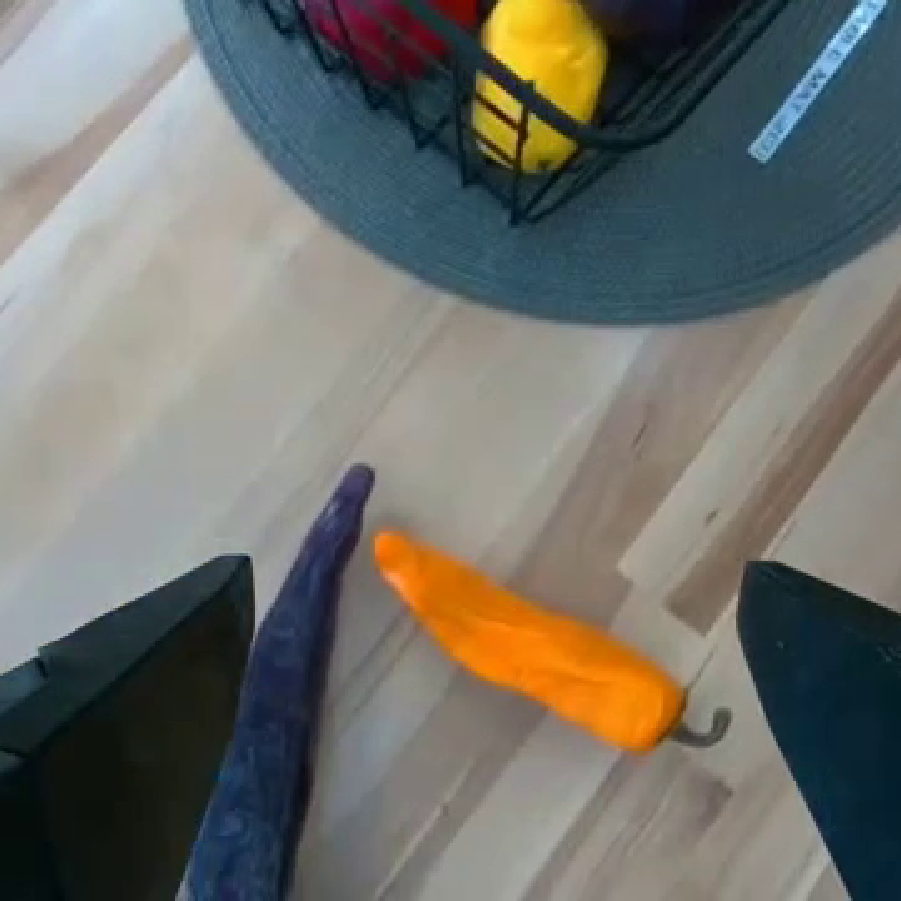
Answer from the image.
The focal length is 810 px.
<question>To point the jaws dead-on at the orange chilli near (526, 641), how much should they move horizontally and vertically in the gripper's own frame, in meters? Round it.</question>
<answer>right: 0.02 meters; down: 0.10 meters</answer>
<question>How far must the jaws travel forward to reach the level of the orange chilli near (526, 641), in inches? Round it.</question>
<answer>roughly 6 inches</answer>
